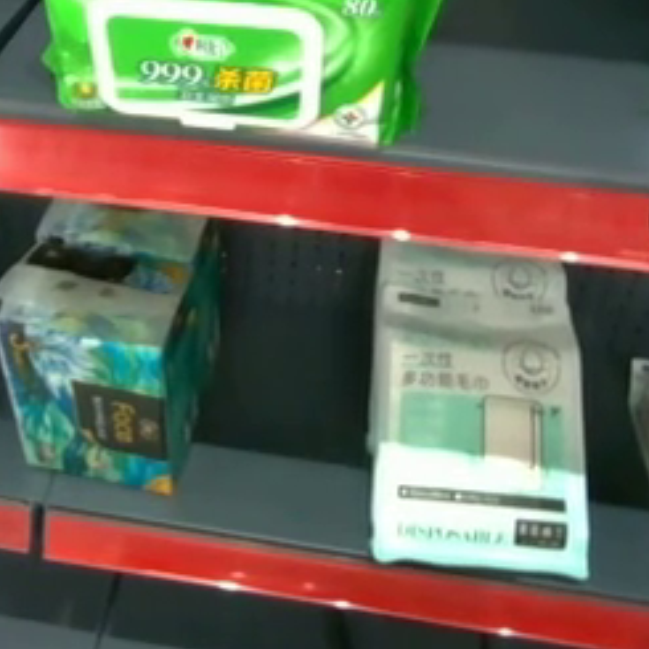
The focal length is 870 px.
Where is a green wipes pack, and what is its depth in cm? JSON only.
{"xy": [221, 22], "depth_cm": 41.1}
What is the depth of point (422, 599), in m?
0.698
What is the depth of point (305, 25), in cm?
40.8
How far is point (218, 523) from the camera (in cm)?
70.7
